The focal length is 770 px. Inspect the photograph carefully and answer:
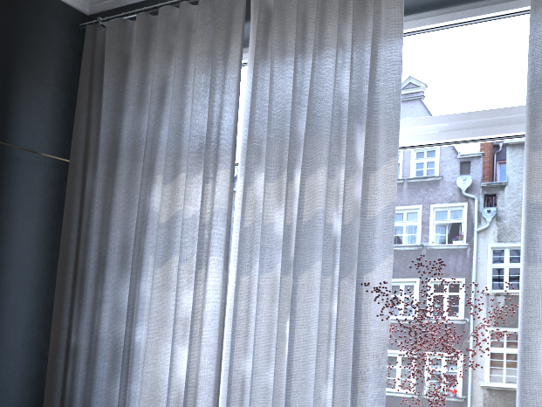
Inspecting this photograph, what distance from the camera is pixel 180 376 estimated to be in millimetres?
3021

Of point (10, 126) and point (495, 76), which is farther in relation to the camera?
point (10, 126)

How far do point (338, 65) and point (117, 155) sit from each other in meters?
1.16

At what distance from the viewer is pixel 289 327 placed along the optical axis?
2734 millimetres

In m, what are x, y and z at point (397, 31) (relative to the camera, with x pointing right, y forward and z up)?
(0.45, 2.81, 0.61)

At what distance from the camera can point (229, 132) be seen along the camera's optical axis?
3.16 metres

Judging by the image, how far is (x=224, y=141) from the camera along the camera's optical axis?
10.4 ft

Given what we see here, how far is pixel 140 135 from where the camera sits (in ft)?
11.2

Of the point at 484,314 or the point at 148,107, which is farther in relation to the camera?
the point at 148,107

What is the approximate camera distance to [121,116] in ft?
11.5

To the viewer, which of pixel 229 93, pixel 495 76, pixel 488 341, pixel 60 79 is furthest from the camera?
pixel 60 79

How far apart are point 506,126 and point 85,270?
188 centimetres

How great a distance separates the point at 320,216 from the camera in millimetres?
2816

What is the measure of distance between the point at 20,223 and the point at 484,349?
2120mm

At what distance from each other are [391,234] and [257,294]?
1.78 ft

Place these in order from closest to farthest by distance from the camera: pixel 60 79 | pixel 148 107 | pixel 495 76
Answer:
pixel 495 76
pixel 148 107
pixel 60 79

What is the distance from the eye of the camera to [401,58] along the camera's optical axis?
2790mm

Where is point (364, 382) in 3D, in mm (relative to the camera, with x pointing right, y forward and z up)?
(310, 2542, -596)

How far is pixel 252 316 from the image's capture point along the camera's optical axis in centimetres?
288

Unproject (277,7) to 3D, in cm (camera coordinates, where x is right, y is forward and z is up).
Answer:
(2, 306, 76)

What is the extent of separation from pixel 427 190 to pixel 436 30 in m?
0.66

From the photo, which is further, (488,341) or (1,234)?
(1,234)

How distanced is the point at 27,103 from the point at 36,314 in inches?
38.9
